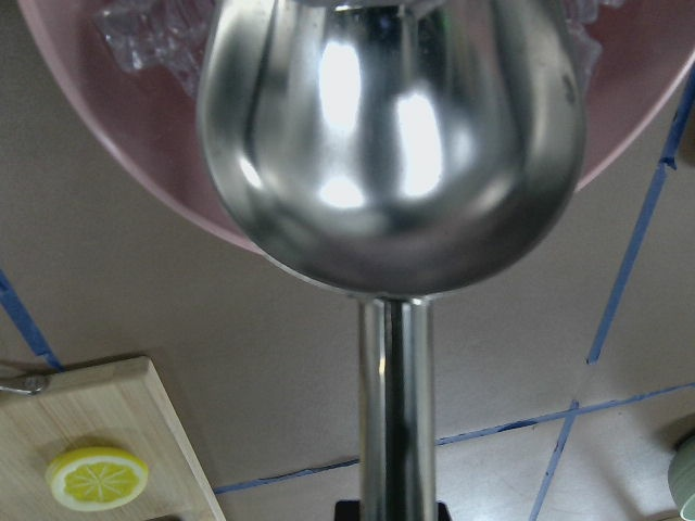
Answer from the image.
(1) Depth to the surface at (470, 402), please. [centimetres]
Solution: approx. 43.3 cm
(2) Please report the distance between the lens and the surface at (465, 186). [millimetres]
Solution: approx. 105 mm
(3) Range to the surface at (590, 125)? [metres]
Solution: approx. 0.185 m
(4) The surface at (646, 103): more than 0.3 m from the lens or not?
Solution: no
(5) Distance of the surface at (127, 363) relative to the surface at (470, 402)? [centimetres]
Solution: approx. 27.6 cm
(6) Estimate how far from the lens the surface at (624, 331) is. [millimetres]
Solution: approx. 416 mm
